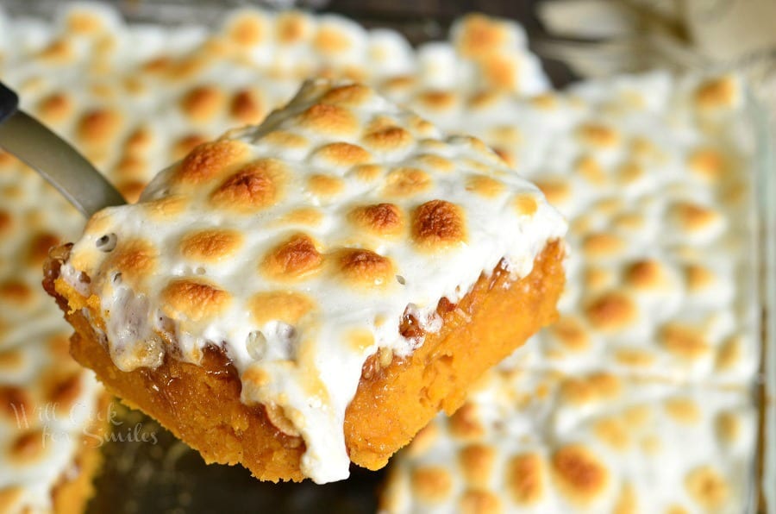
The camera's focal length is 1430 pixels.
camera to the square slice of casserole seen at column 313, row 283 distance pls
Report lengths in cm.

The square slice of casserole seen at column 313, row 283 sits about 24.7 centimetres away.

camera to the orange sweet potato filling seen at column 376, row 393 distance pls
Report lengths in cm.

The orange sweet potato filling seen at column 376, row 393 sits about 25.1 centimetres away.

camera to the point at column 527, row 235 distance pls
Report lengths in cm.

The point at column 527, row 235 sits about 26.7 centimetres away.

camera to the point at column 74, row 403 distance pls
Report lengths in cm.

The point at column 74, row 403 sits about 30.1 centimetres away.

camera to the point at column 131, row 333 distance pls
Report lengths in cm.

The point at column 131, row 333 sits about 25.2 centimetres away.

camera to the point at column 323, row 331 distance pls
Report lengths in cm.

The point at column 323, row 331 sits about 24.0 centimetres away.

